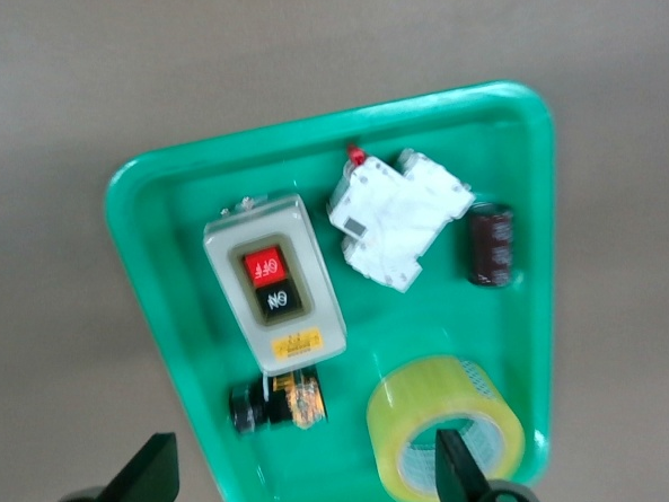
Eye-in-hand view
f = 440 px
**Report the green tray located at <293, 484>'s offset above or below the gripper's aim line in the gripper frame. [cm] Digits only. Positive means down.**
13.9

**Left/right offset of the translucent yellow packing tape roll located at <434, 393> with respect to the end effector? [cm] Digits only. Positive means right.**
8.0

**Should the hand be moved left or right to match up with the green tray located at <293, 484>?**
left

**How far is the green tray located at <293, 484> in front of your fingers, counting only the gripper's forward direction? [cm] Digits only.**
20.2

